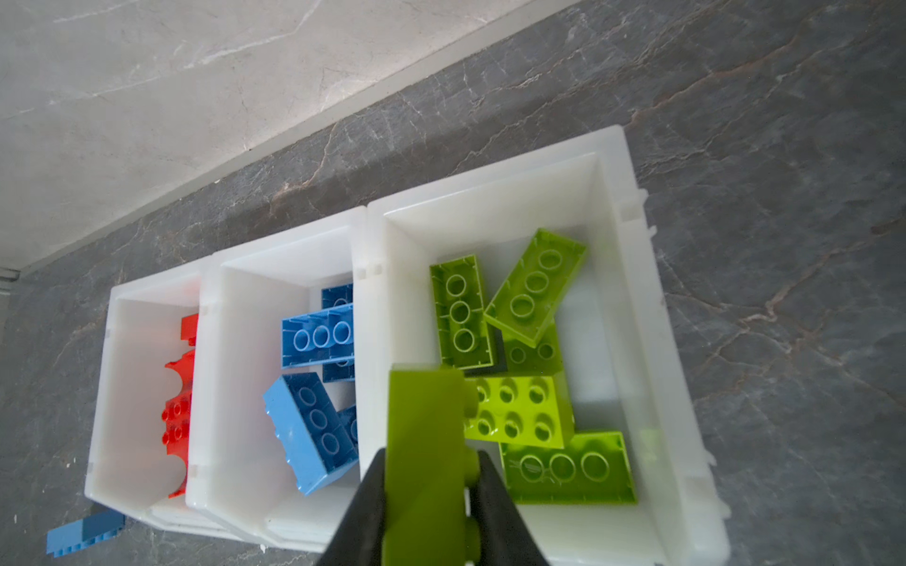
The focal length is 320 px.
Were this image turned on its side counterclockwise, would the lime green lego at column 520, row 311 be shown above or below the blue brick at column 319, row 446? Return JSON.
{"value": "above"}
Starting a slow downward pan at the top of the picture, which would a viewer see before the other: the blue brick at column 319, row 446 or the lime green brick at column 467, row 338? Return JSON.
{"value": "the lime green brick"}
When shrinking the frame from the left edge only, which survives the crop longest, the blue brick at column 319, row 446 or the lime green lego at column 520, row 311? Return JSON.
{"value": "the lime green lego"}
